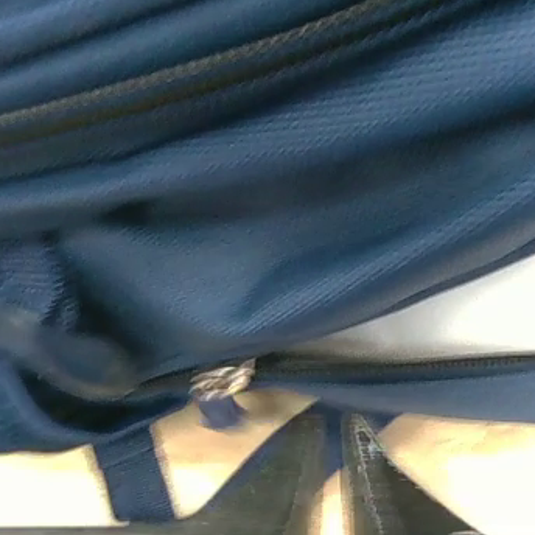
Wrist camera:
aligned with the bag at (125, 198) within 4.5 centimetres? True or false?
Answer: false
